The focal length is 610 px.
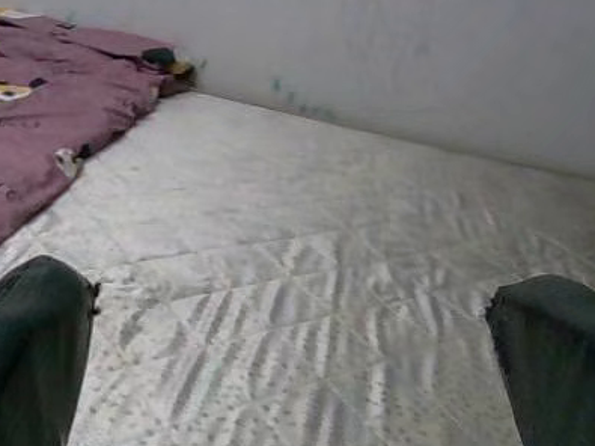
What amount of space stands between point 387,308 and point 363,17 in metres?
0.789

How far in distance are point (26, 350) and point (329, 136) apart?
1.327 m

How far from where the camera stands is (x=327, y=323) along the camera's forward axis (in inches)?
30.42

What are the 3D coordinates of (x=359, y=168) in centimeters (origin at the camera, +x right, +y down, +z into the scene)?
(11.9, -10.7, 125.1)

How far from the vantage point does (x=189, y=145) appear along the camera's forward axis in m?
1.182

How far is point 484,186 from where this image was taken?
1.296 metres

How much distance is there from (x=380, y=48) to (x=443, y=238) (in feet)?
1.794

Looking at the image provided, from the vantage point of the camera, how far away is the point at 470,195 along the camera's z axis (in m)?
1.243

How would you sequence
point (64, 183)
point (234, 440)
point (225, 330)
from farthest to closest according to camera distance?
1. point (64, 183)
2. point (225, 330)
3. point (234, 440)

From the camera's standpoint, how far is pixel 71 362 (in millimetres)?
86

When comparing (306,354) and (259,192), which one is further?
(259,192)

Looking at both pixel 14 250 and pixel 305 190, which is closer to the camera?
pixel 14 250

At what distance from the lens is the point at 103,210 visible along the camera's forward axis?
90.4 cm

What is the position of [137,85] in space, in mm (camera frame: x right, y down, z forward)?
(-338, -288, 1294)

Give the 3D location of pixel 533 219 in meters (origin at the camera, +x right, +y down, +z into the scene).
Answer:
(0.439, -0.004, 1.199)

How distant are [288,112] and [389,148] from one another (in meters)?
0.257

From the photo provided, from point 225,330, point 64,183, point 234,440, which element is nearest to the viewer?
point 234,440

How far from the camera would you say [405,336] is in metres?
0.783

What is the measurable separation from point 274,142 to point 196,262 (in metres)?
0.513

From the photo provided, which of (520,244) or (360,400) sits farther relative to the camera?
(520,244)

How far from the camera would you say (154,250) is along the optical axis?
83.7 cm

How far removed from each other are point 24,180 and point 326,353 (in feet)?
1.691

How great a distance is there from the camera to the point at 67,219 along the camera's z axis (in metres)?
0.862
